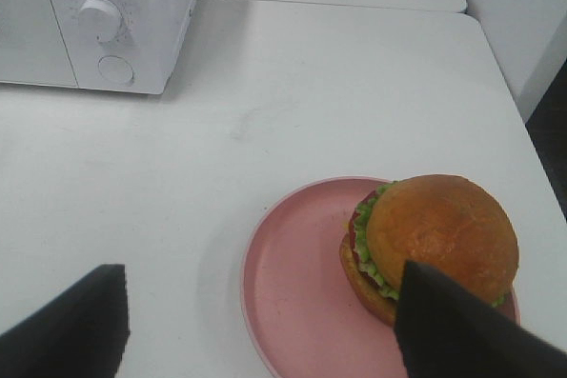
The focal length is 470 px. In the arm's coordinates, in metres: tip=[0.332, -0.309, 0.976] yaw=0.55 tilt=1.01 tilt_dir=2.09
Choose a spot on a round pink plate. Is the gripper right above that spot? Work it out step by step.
Round pink plate: at (292, 318)
Going straight down, the gripper lands: below the picture
Gap right in the picture ≈ 0.039 m
Gap up in the picture ≈ 0.085 m
Picture right, in the arm's axes = (cos(yaw), sin(yaw)) = (cos(0.55), sin(0.55)) = (0.853, 0.523)
Picture up, in the arm's axes = (-sin(yaw), cos(yaw)) = (-0.523, 0.853)
Move = gap right × picture right + gap up × picture up = 0.039 × (0.853, 0.523) + 0.085 × (-0.523, 0.853) = (-0.011, 0.093) m
New position = tip + move = (0.332, -0.309) + (-0.011, 0.093) = (0.321, -0.216) m
Distance to move = √((-0.011)² + 0.093²) = 0.094 m
Lined up (within 0.02 m)? 0.094 ≥ 0.02, so no
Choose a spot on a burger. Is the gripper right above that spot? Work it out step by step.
Burger: at (430, 241)
Going straight down, the gripper lands: below the picture
Gap right in the picture ≈ 0.117 m
Gap up in the picture ≈ 0.099 m
Picture right, in the arm's axes = (cos(yaw), sin(yaw)) = (cos(0.55), sin(0.55)) = (0.853, 0.523)
Picture up, in the arm's axes = (-sin(yaw), cos(yaw)) = (-0.523, 0.853)
Move = gap right × picture right + gap up × picture up = 0.117 × (0.853, 0.523) + 0.099 × (-0.523, 0.853) = (0.048, 0.146) m
New position = tip + move = (0.332, -0.309) + (0.048, 0.146) = (0.380, -0.163) m
Distance to move = √(0.048² + 0.146²) = 0.154 m
Lined up (within 0.02 m)? 0.154 ≥ 0.02, so no
